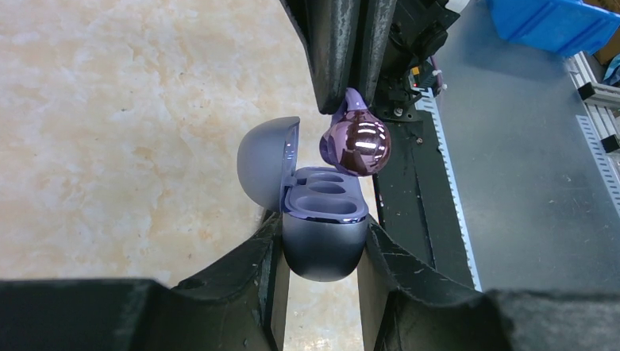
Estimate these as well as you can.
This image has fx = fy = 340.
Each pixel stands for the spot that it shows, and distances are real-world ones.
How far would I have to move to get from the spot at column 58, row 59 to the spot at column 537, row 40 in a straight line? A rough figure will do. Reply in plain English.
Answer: Taking depth into account, the spot at column 58, row 59 and the spot at column 537, row 40 are 0.82 m apart.
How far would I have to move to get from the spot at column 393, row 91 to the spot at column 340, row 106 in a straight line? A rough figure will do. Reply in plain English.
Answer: Taking depth into account, the spot at column 393, row 91 and the spot at column 340, row 106 are 0.44 m apart.
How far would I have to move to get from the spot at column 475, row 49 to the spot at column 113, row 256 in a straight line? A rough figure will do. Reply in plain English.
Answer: Taking depth into account, the spot at column 475, row 49 and the spot at column 113, row 256 are 0.67 m apart.
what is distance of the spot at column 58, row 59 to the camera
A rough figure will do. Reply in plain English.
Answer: The spot at column 58, row 59 sits 0.39 m from the camera.
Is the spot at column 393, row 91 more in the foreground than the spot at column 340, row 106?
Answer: Nope
